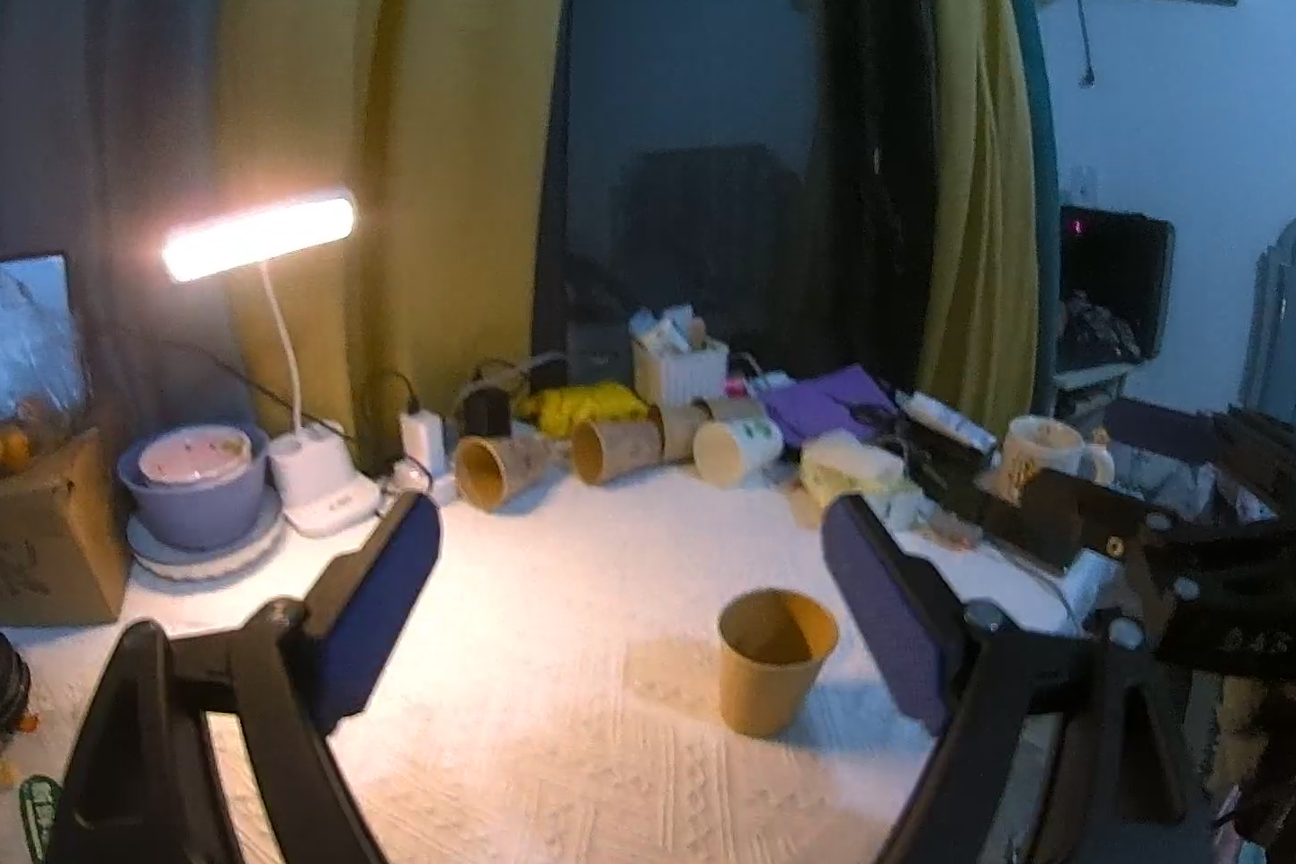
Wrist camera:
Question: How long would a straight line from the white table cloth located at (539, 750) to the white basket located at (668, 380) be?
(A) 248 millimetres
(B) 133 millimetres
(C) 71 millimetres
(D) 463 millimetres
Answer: (D) 463 millimetres

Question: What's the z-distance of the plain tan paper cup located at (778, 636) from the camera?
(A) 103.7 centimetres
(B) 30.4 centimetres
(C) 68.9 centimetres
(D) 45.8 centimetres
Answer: (B) 30.4 centimetres

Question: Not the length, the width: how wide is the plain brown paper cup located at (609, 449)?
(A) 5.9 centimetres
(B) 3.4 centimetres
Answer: (A) 5.9 centimetres

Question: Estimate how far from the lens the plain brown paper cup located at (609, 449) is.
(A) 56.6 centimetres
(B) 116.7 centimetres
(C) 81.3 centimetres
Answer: (A) 56.6 centimetres

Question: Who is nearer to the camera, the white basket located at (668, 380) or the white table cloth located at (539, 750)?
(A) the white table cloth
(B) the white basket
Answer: (A) the white table cloth

